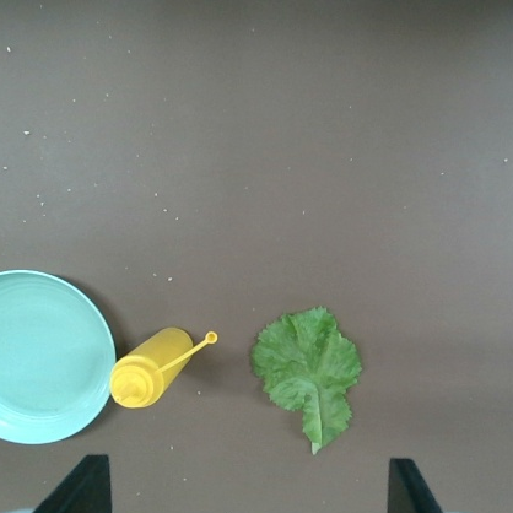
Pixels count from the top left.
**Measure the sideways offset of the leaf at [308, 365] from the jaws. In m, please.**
0.040 m to the right

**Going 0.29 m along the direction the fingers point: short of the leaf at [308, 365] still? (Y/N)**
Y

